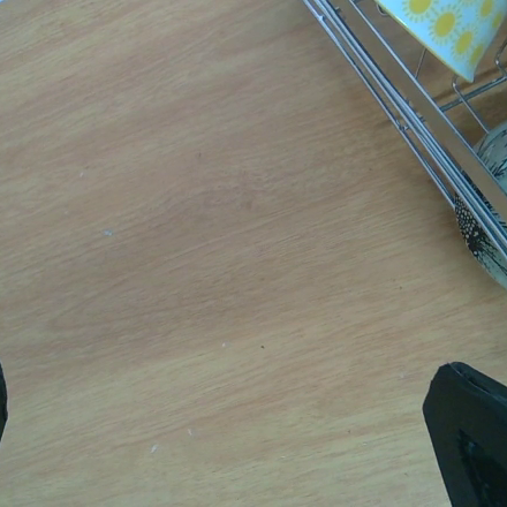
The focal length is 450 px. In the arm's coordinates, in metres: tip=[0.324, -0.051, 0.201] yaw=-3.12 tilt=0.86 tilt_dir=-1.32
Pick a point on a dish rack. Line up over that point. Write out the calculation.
Dish rack: pixel (424, 114)
Going straight down, the gripper lands at: (298, 399)
Error right in the image: about 0.075 m
Error up in the image: about 0.123 m
Image right, in the arm's axes = (cos(yaw), sin(yaw)) = (cos(-3.12), sin(-3.12)) = (-1.000, -0.022)
Image up, in the arm's axes = (-sin(yaw), cos(yaw)) = (0.022, -1.000)
Move = error right * image right + error up * image up = 0.075 * (-1.000, -0.022) + 0.123 * (0.022, -1.000) = (-0.072, -0.125) m
Target = tip + move = (0.324, -0.051) + (-0.072, -0.125) = (0.252, -0.176) m
Distance to move = sqrt((-0.072)^2 + (-0.125)^2) = 0.144 m
Lined up before moving (within 0.02 m)? 0.144 >= 0.02, so no
